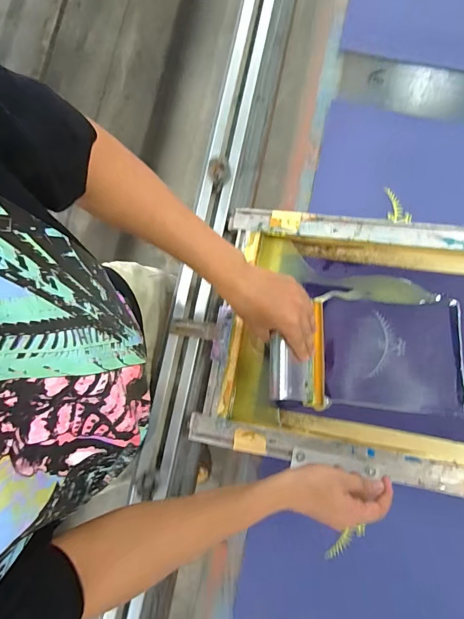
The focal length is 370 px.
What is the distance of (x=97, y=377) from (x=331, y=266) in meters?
0.40

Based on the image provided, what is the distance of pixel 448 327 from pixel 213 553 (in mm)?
514

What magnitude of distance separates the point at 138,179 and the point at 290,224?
0.28m

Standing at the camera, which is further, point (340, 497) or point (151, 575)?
point (340, 497)

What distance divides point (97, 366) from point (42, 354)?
62 mm

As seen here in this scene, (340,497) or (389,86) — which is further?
(389,86)

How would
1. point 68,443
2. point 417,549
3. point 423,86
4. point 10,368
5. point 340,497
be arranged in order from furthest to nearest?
point 423,86 > point 417,549 > point 340,497 > point 68,443 > point 10,368

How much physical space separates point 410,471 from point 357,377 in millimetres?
143

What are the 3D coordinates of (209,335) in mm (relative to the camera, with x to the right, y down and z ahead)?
(-33, 41, 576)

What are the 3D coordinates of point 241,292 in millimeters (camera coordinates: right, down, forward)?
(13, -20, 434)

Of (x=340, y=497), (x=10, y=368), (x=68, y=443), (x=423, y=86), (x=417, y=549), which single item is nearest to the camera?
(x=10, y=368)

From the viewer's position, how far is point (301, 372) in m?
0.51

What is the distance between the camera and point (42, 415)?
0.31m

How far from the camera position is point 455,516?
1.859 ft

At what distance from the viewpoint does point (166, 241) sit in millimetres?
416

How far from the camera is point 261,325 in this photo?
1.512 feet

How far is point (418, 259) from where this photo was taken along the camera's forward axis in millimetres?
561

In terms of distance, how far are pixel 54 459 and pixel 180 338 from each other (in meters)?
0.29

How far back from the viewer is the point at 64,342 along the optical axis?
0.971ft

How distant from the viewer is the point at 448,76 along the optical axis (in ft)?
2.13

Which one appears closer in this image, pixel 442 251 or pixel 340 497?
pixel 340 497

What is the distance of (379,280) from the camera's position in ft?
1.87

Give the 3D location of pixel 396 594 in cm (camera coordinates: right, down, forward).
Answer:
(23.7, 40.8, 50.7)
